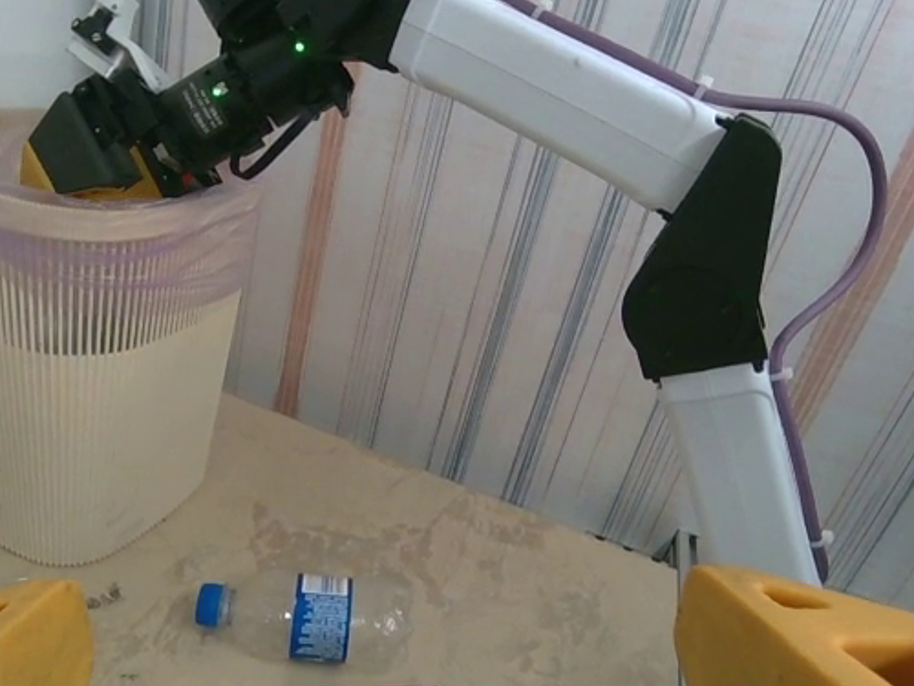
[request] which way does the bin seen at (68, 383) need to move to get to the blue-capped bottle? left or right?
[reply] right
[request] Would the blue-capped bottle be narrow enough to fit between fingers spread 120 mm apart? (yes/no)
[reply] yes
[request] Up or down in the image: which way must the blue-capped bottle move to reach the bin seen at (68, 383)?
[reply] up
